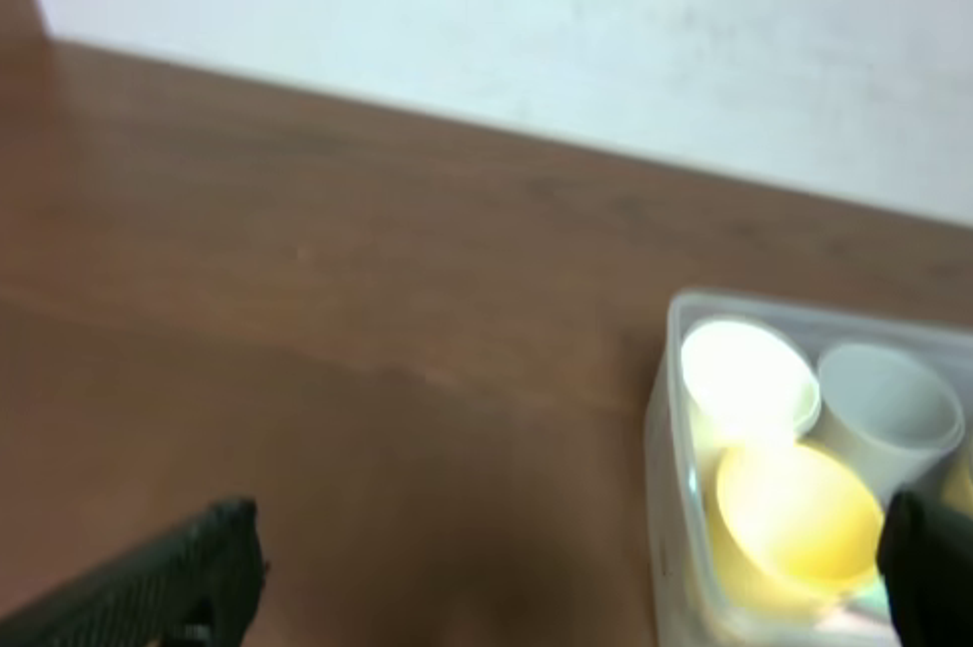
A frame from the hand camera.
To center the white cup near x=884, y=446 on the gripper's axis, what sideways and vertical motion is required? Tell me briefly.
Move 16.2cm right and 13.5cm down.
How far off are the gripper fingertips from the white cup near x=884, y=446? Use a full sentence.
The distance from the fingertips to the white cup near x=884, y=446 is 28.0cm.
